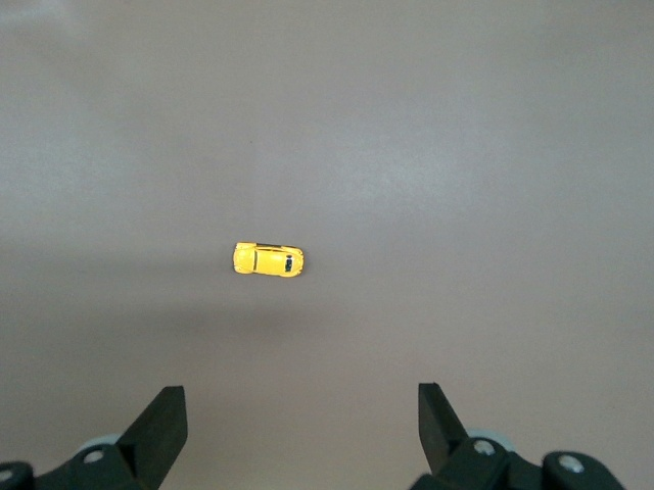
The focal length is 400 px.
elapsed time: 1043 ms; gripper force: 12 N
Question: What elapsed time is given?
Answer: 1043 ms

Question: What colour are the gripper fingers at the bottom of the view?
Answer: The gripper fingers are black.

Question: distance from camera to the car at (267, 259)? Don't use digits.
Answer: five hundred eighty-four millimetres

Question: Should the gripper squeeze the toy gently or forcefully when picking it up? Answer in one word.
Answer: Gently

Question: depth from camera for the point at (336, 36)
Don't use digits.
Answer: five hundred eighty-one millimetres

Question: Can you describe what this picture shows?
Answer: A small yellow toy car sits on a plain greyish surface, with two black gripper fingers visible at the bottom edge.

